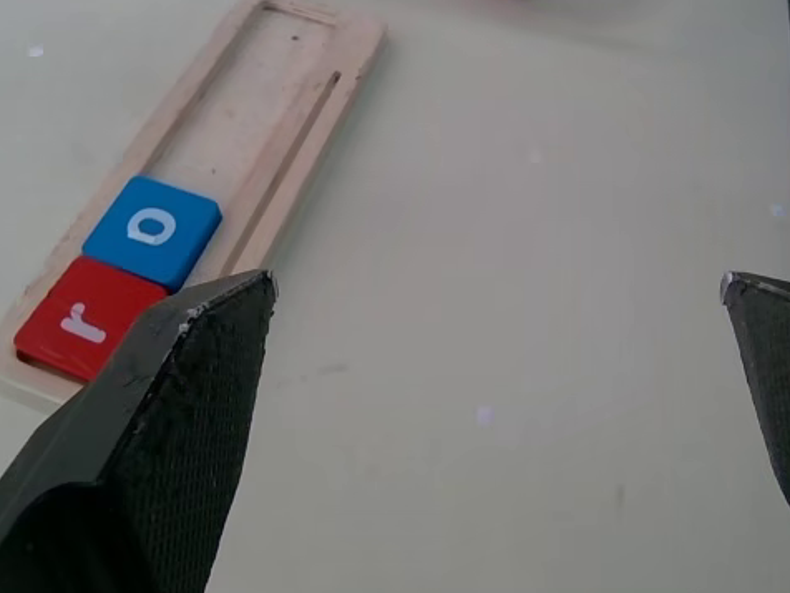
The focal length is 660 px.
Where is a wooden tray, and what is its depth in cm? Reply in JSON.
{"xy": [236, 135], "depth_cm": 22.3}
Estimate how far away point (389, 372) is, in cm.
18.6
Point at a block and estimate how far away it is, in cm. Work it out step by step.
Pixel: (155, 230)
Endpoints: (109, 210), (202, 250)
Apparent size = √((202 - 109)² + (250 - 210)²) = 101 px
Physical size ≈ 3.1 cm
Distance from the camera = focal length · physical size / apparent size = 660 · 3.1 / 101 = 20.3 cm
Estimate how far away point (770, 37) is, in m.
0.275
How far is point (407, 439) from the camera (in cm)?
17.7
